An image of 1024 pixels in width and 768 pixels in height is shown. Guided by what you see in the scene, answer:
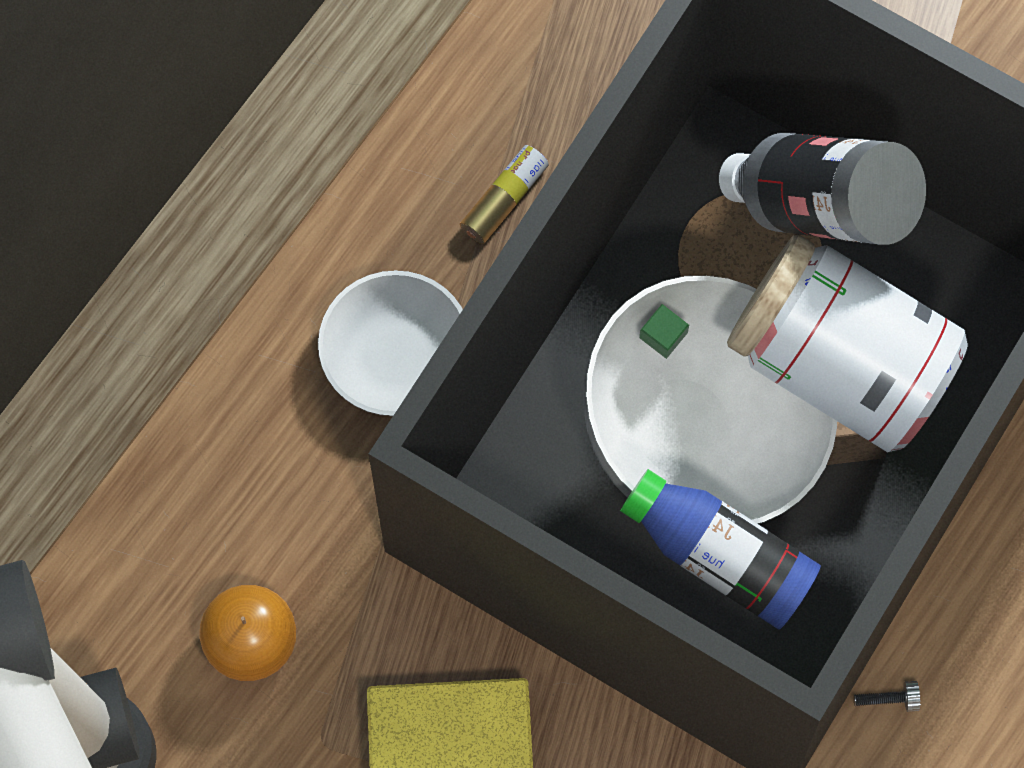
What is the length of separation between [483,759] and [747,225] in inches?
15.88

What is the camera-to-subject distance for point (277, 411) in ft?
6.890

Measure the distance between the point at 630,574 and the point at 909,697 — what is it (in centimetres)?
19.3

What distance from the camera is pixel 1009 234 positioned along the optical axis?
6.889 feet

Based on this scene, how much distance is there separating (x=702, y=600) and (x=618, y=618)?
19.7 centimetres

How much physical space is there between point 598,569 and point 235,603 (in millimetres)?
279

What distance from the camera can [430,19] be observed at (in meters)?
2.887

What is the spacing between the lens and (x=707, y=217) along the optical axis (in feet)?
6.994

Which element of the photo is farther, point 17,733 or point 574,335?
point 574,335

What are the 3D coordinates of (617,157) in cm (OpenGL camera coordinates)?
(6.5, 14.0, -199.9)

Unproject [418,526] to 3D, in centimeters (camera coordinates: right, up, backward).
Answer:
(-5.7, -8.6, -195.2)

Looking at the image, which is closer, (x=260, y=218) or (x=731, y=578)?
(x=731, y=578)

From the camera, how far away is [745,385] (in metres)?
2.024

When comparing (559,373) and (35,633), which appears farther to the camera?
(559,373)

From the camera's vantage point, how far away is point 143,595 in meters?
2.063

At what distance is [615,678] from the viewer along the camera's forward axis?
2.013 meters

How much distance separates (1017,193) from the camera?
2037 millimetres
